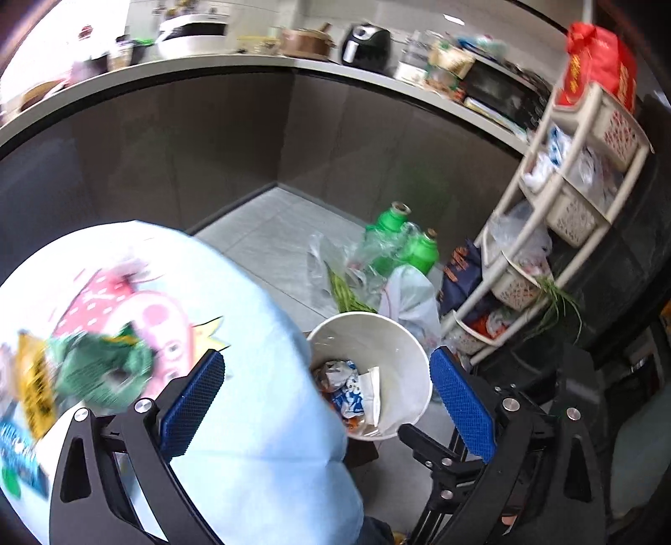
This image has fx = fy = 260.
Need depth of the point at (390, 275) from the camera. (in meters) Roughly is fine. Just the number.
0.87
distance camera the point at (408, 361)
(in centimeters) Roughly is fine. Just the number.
40
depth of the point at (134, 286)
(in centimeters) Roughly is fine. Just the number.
23
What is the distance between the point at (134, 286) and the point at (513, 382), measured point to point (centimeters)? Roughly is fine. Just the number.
95
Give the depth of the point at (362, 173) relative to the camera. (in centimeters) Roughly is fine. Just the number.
117
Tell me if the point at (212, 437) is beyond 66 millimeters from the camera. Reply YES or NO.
YES
